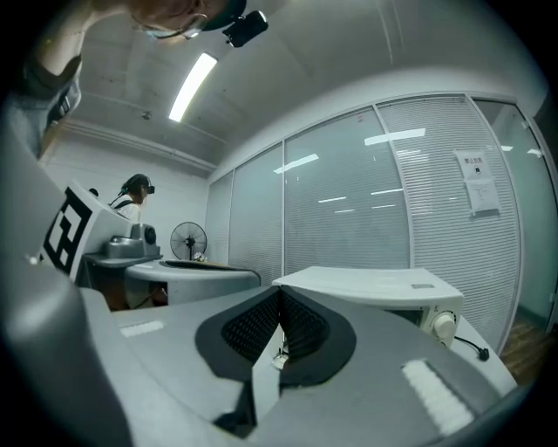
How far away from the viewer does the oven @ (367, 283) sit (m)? 0.26
